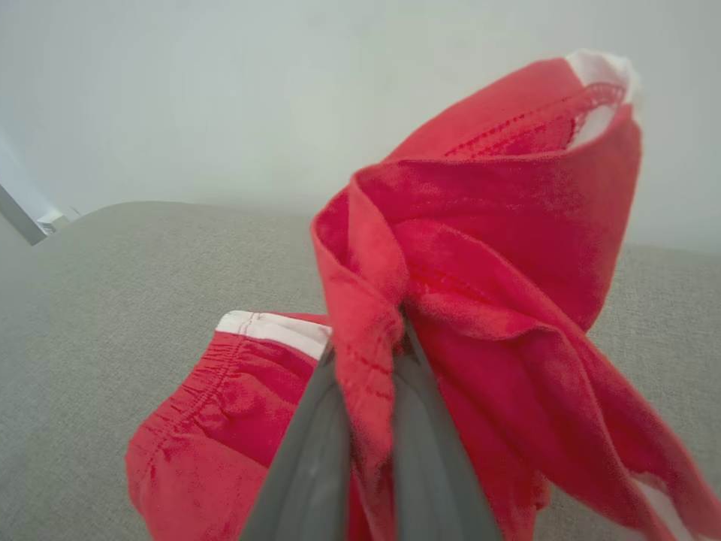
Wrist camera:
What's the camera's distance to the spot at (71,414)? No need to be exact. Write numbers in words. Eighteen centimetres.
What's the camera's distance to the spot at (688,357)? No need to be exact. Write numbers in words. Sixteen centimetres.
What's the camera's distance to the spot at (660,315)? No need to be exact. Write numbers in words. Eighteen centimetres.
What's the camera's distance to the spot at (496,70)? No need to be exact. Write numbers in words. Thirty-four centimetres.
